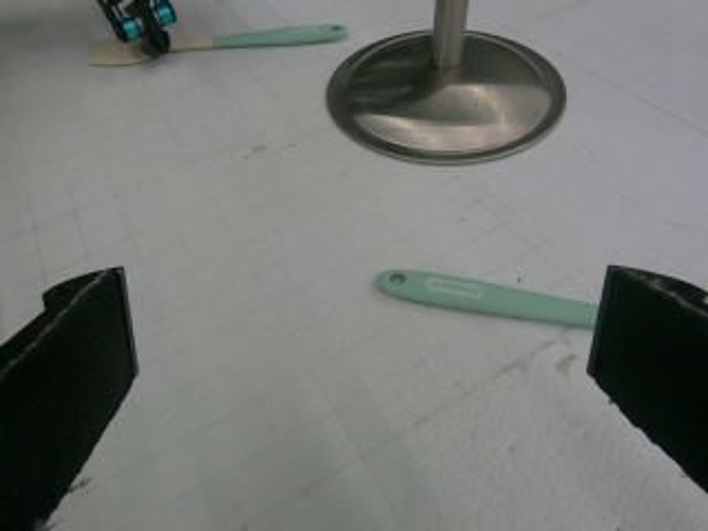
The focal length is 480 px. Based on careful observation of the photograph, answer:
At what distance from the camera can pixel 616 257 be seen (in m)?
0.229

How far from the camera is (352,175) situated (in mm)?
270

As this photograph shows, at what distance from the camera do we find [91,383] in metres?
0.072

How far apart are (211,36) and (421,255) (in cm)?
27.3

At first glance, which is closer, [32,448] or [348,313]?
[32,448]

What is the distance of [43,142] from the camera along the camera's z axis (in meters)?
0.304

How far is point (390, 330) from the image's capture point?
0.209m

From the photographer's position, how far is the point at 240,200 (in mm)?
262

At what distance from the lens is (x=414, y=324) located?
21.1cm

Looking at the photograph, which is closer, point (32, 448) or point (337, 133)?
point (32, 448)

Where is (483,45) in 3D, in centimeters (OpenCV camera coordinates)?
(8.6, -14.8, 33.1)

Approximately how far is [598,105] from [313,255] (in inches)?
7.80

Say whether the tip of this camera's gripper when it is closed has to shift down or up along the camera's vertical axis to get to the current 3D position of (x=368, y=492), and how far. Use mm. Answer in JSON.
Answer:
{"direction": "down", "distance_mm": 74}

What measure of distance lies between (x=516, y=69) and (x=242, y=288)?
0.223 metres

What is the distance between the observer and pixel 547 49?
33.9 centimetres

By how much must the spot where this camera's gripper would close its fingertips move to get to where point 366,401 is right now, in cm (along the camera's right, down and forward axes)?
(0.6, 4.7, 7.8)

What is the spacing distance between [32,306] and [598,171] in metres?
0.297

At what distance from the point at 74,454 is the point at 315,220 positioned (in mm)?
192

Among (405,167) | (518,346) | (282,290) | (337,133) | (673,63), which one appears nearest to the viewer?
(518,346)

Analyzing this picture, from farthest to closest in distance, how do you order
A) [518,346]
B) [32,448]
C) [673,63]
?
1. [673,63]
2. [518,346]
3. [32,448]

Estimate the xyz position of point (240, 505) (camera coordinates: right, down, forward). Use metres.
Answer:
(-0.041, 0.086, 0.168)

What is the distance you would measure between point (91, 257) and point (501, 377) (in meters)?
0.206

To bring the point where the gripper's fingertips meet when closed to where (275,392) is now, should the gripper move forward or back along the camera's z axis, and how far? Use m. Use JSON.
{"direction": "forward", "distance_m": 0.081}

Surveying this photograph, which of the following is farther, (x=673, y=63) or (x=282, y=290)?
(x=673, y=63)

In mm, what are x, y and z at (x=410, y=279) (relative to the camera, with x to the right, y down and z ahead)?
(24, 6, 216)

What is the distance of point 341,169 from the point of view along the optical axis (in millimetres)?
274

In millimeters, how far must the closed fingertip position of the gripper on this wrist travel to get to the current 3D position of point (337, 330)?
100
